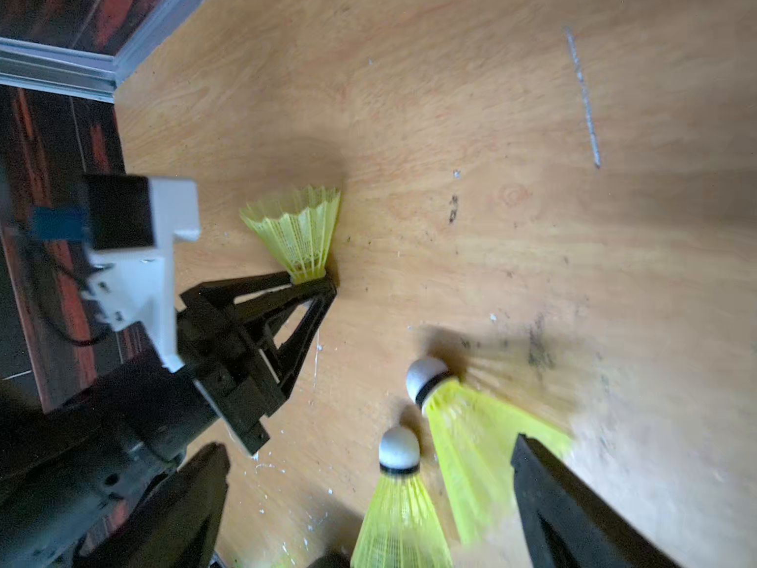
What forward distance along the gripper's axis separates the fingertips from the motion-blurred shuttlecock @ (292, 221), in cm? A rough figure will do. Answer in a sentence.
The along-axis distance from the fingertips to the motion-blurred shuttlecock @ (292, 221) works out to 14 centimetres.
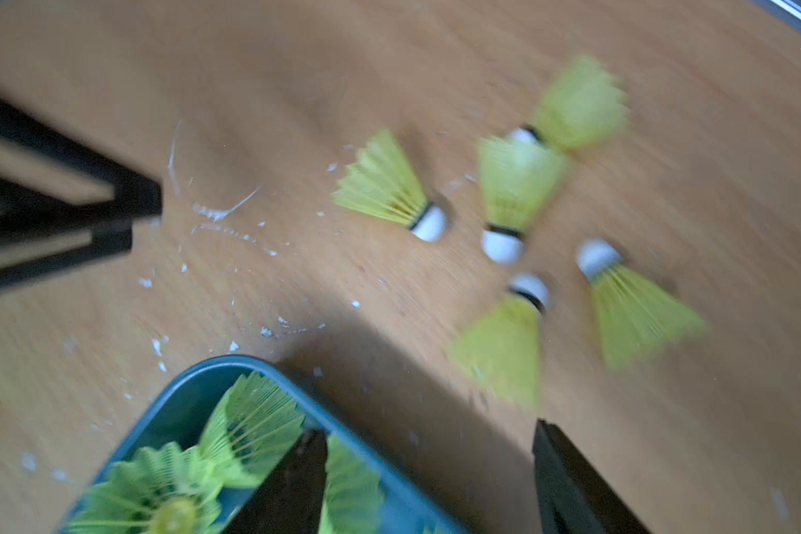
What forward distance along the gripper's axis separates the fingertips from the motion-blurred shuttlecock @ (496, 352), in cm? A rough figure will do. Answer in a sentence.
The along-axis distance from the fingertips to the motion-blurred shuttlecock @ (496, 352) works out to 12 centimetres.
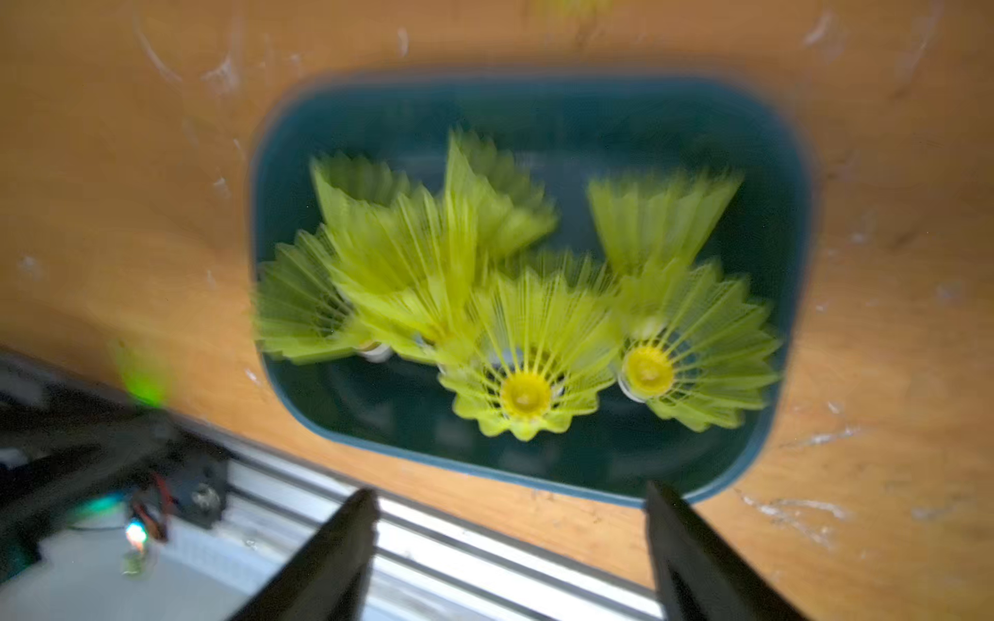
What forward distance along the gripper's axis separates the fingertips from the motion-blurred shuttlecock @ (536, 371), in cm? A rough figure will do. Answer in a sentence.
The along-axis distance from the fingertips to the motion-blurred shuttlecock @ (536, 371) works out to 5 centimetres.
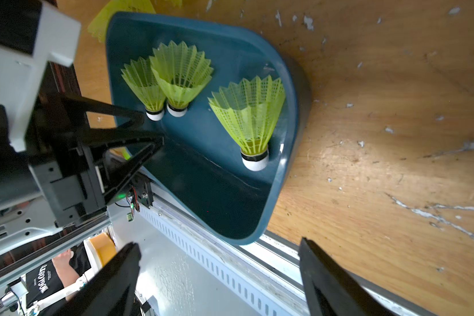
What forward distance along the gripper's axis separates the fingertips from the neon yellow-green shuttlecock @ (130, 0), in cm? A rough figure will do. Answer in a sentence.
The along-axis distance from the fingertips to the neon yellow-green shuttlecock @ (130, 0) works out to 23 centimetres.
